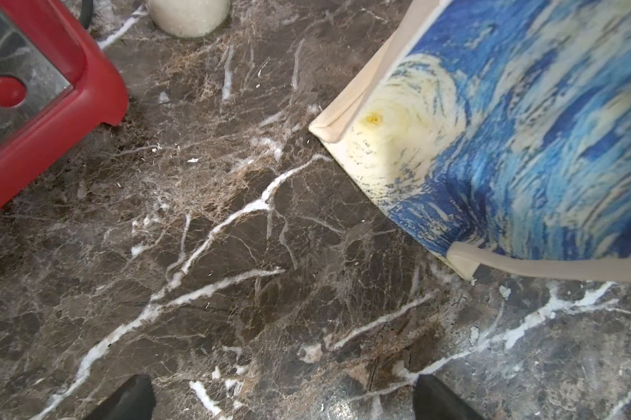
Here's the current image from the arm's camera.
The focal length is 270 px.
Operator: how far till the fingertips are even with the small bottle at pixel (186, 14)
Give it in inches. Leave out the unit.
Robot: 6.6
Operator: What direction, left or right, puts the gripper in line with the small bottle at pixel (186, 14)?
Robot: left
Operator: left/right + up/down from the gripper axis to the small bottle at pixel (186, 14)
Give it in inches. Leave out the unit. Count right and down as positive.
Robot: (-2.6, -5.1)
